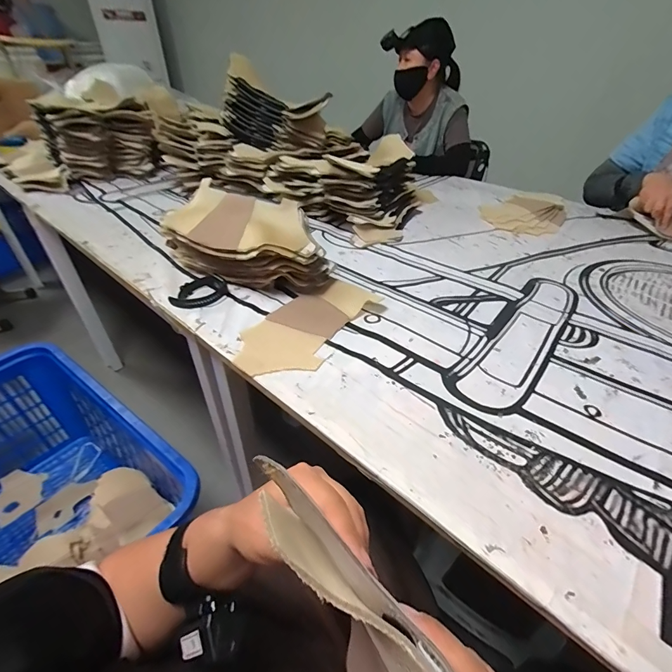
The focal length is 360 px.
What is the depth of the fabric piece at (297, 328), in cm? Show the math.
Endpoints: (245, 374), (368, 291)
Physical span ≈ 24.5 cm
Span in pixels = sqrt((368 - 245)^2 + (374 - 291)^2) = 148 px
Depth = focal length * physical span / span in pixels = 360 * 24.5 / 148 = 59.6 cm
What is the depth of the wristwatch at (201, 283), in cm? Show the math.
Endpoints: (169, 301), (227, 285)
Physical span ≈ 11.1 cm
Span in pixels = sqrt((227 - 169)^2 + (301 - 285)^2) = 60 px
Depth = focal length * physical span / span in pixels = 360 * 11.1 / 60 = 66.6 cm
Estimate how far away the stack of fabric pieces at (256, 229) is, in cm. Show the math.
Endpoints: (161, 223), (330, 267)
Physical span ≈ 33.9 cm
Span in pixels = sqrt((330 - 161)^2 + (267 - 223)^2) = 175 px
Depth = focal length * physical span / span in pixels = 360 * 33.9 / 175 = 69.7 cm
